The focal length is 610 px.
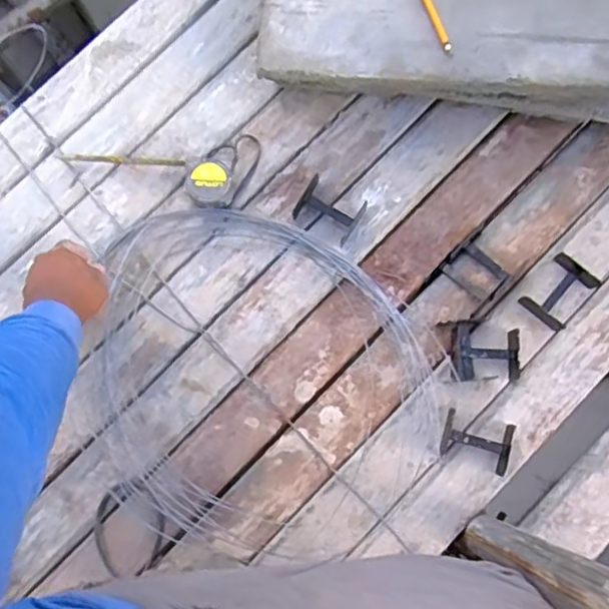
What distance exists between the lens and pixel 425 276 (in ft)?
2.63

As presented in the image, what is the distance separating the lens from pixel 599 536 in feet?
2.45

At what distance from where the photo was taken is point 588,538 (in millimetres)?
749

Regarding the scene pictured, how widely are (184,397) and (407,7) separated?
21.71 inches

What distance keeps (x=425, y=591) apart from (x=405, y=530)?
0.902 feet

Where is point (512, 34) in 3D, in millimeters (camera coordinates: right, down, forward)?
(249, -323, 736)

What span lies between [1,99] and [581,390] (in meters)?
0.98

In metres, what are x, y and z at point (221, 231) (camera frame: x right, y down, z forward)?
(-0.109, -0.096, 0.814)

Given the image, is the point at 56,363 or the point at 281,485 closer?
the point at 56,363

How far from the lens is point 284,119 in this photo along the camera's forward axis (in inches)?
33.20

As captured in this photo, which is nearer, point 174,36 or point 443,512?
point 443,512

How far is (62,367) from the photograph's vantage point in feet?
1.65

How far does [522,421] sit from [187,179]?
0.52 meters

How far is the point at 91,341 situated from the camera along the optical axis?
777mm

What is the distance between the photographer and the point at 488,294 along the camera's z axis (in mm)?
775

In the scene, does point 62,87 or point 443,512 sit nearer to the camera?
point 443,512

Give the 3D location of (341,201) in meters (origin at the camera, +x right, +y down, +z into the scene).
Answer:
(0.049, -0.137, 0.819)

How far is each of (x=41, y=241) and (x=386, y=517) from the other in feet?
1.87

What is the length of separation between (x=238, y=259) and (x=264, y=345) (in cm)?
11.7

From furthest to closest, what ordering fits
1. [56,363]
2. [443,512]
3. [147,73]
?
1. [147,73]
2. [443,512]
3. [56,363]

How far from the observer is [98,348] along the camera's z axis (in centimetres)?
77.9

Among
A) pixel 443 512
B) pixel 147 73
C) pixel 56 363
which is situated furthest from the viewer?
pixel 147 73

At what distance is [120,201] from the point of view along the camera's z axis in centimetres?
82.3
